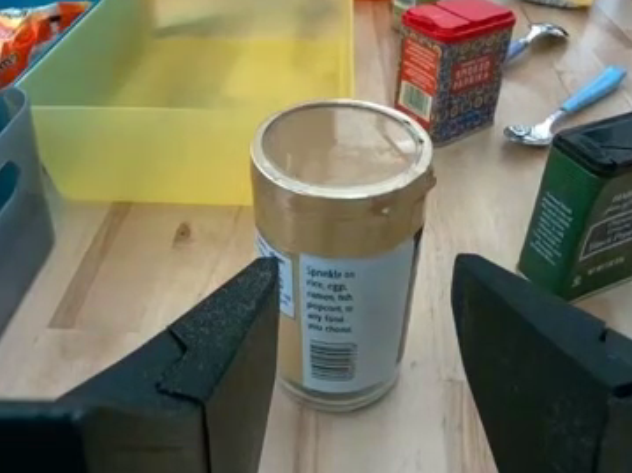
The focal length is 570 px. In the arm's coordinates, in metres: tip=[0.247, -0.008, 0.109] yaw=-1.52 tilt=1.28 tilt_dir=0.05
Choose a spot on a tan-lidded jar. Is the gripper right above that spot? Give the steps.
Tan-lidded jar: at (342, 176)
Spot straight below the gripper: below the picture
Gap right in the picture ≈ -0.002 m
Gap up in the picture ≈ 0.063 m
Picture right, in the arm's axes = (cos(yaw), sin(yaw)) = (cos(-1.52), sin(-1.52)) = (0.051, -0.999)
Picture up, in the arm's axes = (-sin(yaw), cos(yaw)) = (0.999, 0.051)
Move = gap right × picture right + gap up × picture up = -0.002 × (0.051, -0.999) + 0.063 × (0.999, 0.051) = (0.063, 0.005) m
Target = tip + move = (0.247, -0.008) + (0.063, 0.005) = (0.310, -0.003) m
Length of the move = √(0.063² + 0.005²) = 0.063 m
Lined up (within 0.02 m)? 0.063 ≥ 0.02, so no
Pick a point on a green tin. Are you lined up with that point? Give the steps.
Green tin: at (617, 164)
Spot straight below the gripper: below the picture
Gap right in the picture ≈ 0.109 m
Gap up in the picture ≈ 0.108 m
Picture right, in the arm's axes = (cos(yaw), sin(yaw)) = (cos(-1.52), sin(-1.52)) = (0.051, -0.999)
Picture up, in the arm's axes = (-sin(yaw), cos(yaw)) = (0.999, 0.051)
Move = gap right × picture right + gap up × picture up = 0.109 × (0.051, -0.999) + 0.108 × (0.999, 0.051) = (0.113, -0.103) m
Target = tip + move = (0.247, -0.008) + (0.113, -0.103) = (0.360, -0.111) m
Length of the move = √(0.113² + (-0.103)²) = 0.153 m
Lined up (within 0.02 m)? 0.153 ≥ 0.02, so no
